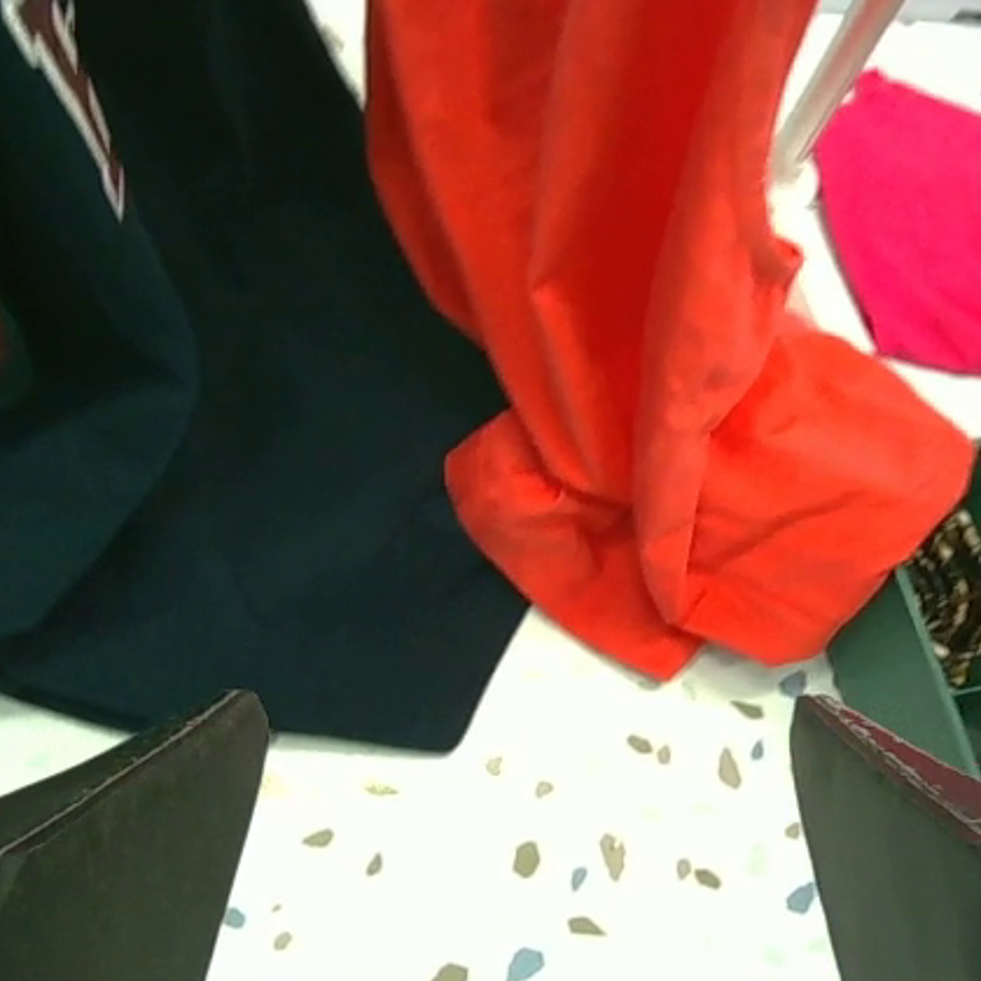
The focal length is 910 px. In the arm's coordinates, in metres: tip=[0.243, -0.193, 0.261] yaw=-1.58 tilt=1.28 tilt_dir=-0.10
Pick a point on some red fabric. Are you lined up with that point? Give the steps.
Red fabric: at (697, 472)
Spot straight below the gripper: (371, 875)
Gap right in the image: about 0.106 m
Gap up in the image: about 0.148 m
Image right, in the arm's axes = (cos(yaw), sin(yaw)) = (cos(-1.58), sin(-1.58)) = (-0.009, -1.000)
Image up, in the arm's axes = (-sin(yaw), cos(yaw)) = (1.000, -0.009)
Move = gap right * image right + gap up * image up = 0.106 * (-0.009, -1.000) + 0.148 * (1.000, -0.009) = (0.147, -0.107) m
Goal = tip + move = (0.243, -0.193) + (0.147, -0.107) = (0.390, -0.300) m
Length of the move = sqrt(0.147^2 + (-0.107)^2) = 0.182 m
Lined up (within 0.02 m)? 0.182 >= 0.02, so no
